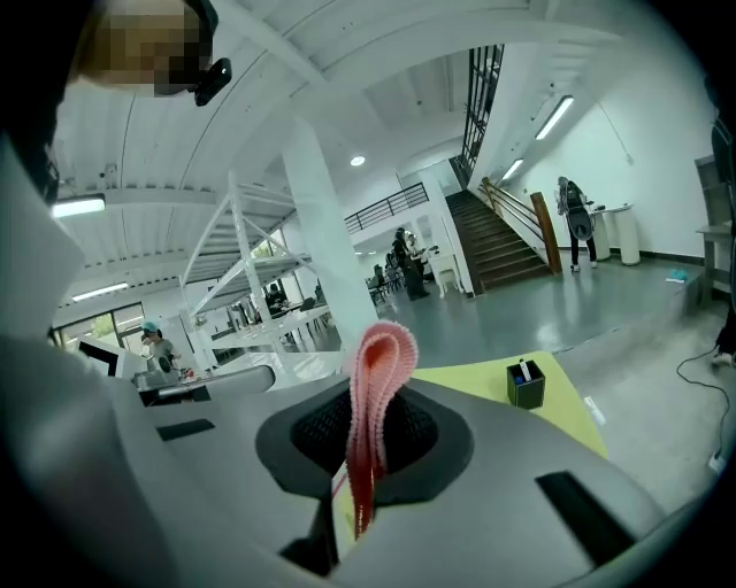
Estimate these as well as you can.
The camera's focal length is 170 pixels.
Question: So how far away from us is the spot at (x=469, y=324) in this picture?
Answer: Roughly 72.6in from the viewpoint.

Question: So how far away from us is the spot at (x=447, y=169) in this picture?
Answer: Roughly 188.2in from the viewpoint.

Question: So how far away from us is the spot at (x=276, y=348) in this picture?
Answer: Roughly 33.1in from the viewpoint.

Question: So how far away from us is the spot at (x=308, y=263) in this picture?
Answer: Roughly 48.6in from the viewpoint.

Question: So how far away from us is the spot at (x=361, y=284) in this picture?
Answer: Roughly 49.8in from the viewpoint.

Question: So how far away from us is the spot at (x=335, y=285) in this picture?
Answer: Roughly 45.9in from the viewpoint.

